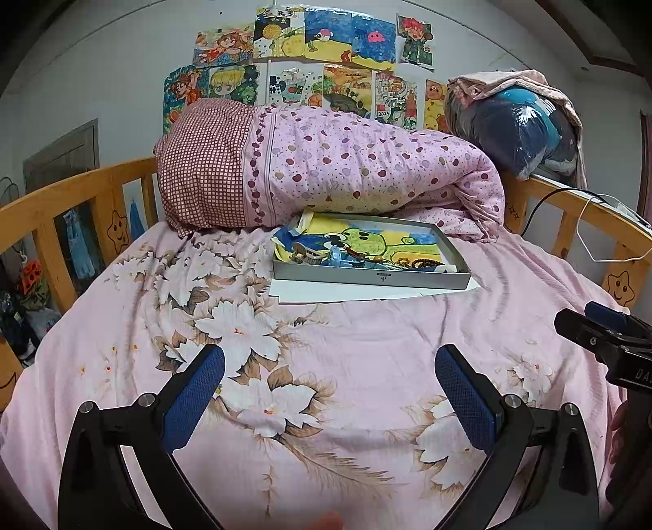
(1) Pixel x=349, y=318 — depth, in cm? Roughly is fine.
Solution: approx. 33 cm
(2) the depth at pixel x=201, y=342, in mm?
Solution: approx. 269 mm
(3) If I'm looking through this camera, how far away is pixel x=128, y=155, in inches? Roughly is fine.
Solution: approx. 35 in
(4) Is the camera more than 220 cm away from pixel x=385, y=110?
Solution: no
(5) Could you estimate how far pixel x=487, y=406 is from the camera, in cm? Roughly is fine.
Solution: approx. 6 cm
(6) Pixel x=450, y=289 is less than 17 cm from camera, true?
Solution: no
